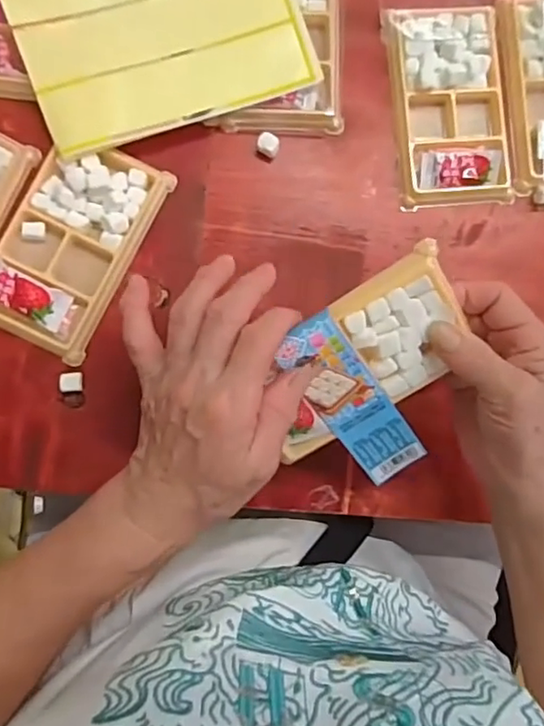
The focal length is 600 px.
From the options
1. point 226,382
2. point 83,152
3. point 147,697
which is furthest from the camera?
point 83,152

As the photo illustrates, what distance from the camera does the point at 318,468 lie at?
0.402 metres

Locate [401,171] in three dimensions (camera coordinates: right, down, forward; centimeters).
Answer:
(8.9, -13.2, 40.8)

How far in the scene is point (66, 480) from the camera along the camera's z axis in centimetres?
40.7

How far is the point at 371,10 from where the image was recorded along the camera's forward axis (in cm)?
39.4

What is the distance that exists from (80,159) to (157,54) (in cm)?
8.5

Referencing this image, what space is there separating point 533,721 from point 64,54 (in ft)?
1.450

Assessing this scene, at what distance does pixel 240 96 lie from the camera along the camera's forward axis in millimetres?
393

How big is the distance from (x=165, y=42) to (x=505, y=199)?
25.1 cm

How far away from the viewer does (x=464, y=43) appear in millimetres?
406

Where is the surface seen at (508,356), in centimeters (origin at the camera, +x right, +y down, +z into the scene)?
(12.8, -0.4, 31.9)

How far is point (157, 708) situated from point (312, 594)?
0.109 m

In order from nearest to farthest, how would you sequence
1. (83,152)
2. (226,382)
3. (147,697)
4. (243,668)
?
(147,697) → (243,668) → (226,382) → (83,152)

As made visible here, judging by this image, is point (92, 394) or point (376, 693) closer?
point (376, 693)

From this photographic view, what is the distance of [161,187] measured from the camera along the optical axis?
40.5cm

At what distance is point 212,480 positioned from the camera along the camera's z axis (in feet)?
0.999

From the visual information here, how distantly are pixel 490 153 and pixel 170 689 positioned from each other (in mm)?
368

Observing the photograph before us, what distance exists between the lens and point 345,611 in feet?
1.062

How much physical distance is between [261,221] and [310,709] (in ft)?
0.947

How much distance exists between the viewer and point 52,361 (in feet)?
1.318

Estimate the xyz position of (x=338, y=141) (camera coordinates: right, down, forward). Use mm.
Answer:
(46, -152, 410)

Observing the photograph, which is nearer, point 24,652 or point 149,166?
point 24,652

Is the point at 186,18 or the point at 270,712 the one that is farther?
the point at 186,18
